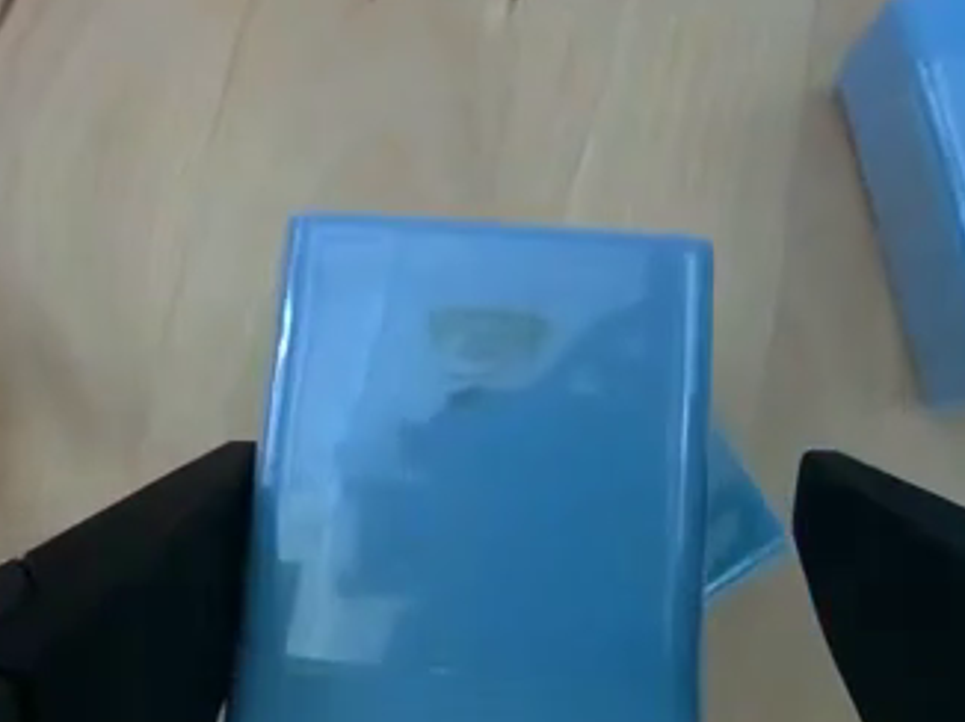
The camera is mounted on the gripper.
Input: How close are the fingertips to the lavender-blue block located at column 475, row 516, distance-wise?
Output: I'd put it at 0.8 in.
